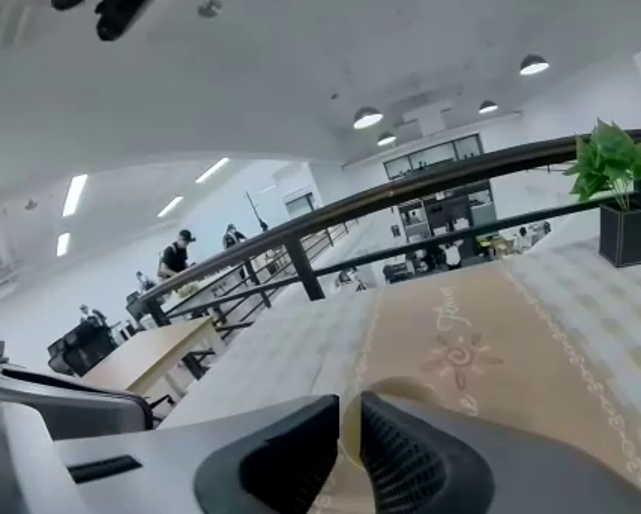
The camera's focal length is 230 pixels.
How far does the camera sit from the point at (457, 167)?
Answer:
About 59.7cm
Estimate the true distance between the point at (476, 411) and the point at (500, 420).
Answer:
About 3.1cm
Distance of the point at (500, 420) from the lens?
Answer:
About 16.4cm
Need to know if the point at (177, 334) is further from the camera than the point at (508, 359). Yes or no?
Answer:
Yes
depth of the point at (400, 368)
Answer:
About 31.0cm
